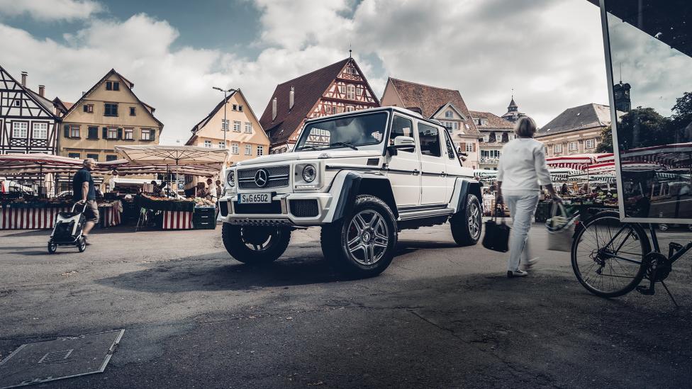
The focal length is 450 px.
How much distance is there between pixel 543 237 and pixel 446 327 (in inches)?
326

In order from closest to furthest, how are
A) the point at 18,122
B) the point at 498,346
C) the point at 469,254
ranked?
the point at 498,346
the point at 469,254
the point at 18,122

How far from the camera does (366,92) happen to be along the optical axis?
5153 cm

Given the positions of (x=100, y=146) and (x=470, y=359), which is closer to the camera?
(x=470, y=359)

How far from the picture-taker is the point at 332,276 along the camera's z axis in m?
5.45

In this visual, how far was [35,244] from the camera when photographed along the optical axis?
994cm

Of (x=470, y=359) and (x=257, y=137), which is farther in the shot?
(x=257, y=137)

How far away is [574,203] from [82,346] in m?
13.1

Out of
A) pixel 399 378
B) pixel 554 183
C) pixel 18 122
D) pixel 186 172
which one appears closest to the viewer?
pixel 399 378

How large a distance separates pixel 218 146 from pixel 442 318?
1922 inches

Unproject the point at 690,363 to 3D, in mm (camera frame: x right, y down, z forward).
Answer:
(2007, 984, 2648)

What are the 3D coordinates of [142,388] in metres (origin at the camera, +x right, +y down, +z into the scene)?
(-1.04, 0.99, 2.33)

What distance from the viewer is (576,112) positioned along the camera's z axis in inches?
2928

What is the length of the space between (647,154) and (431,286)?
231 centimetres

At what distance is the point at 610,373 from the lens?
2.51 m

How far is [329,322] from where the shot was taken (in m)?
3.49

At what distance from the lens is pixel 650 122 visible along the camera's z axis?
355 cm

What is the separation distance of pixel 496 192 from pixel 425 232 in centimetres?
643

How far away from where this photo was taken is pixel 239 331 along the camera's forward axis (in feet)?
10.8

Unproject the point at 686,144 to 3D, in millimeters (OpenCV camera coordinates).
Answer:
(2534, -374, 3379)

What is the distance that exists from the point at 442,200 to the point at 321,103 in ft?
143

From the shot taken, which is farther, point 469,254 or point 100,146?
point 100,146

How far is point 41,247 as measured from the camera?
30.5ft
